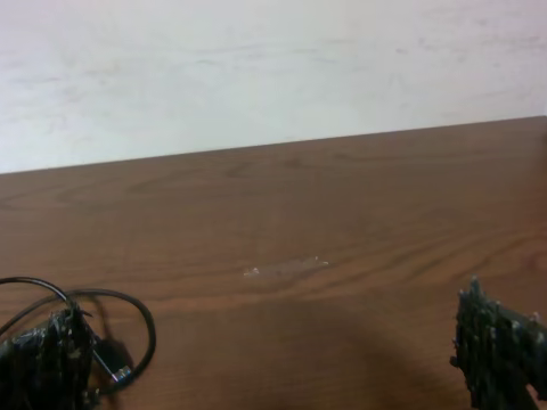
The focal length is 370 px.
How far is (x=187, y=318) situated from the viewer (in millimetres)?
313

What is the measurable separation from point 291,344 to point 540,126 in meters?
0.59

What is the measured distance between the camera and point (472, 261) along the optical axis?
35.3 centimetres

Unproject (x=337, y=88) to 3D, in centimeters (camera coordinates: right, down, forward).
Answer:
(10.1, -18.4, 58.4)

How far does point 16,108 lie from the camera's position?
0.54 metres

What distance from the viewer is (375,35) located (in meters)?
0.55

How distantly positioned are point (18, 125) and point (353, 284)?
545 mm

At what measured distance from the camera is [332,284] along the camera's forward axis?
0.34 metres

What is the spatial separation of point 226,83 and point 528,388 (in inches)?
21.68

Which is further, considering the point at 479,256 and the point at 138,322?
the point at 479,256

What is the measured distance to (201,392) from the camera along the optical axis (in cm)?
25.7

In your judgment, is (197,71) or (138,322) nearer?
(138,322)

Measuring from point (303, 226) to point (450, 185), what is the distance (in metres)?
0.20

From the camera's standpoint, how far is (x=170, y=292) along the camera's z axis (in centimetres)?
34.1

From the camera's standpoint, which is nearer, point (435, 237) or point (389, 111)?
point (435, 237)

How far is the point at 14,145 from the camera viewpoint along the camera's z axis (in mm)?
564

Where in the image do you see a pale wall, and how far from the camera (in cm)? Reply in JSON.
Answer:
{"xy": [243, 57], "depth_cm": 54.2}

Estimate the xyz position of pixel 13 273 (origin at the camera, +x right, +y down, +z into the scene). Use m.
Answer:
(-0.272, 0.072, 0.376)
